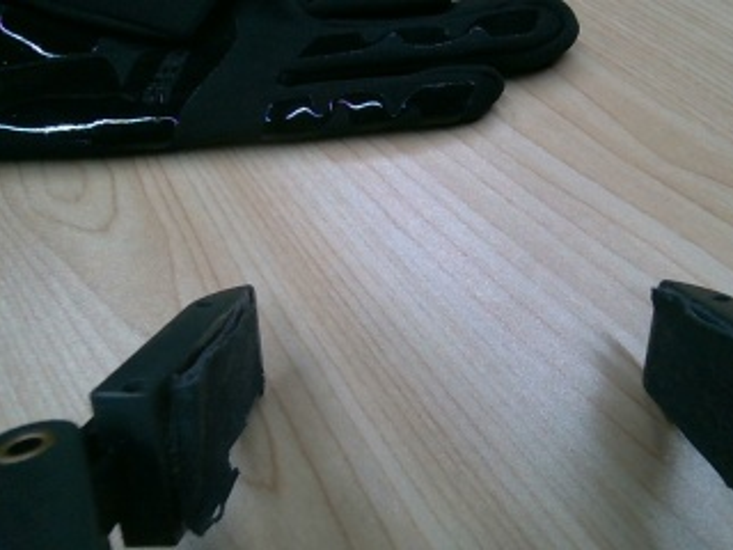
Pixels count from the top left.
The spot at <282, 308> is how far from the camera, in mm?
around 113 mm

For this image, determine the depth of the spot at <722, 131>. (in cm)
around 12.8 cm

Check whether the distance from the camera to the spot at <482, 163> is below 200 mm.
yes

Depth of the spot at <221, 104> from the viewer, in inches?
around 5.2 in

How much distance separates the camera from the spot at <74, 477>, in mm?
around 51 mm

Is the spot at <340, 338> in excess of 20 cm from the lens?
no

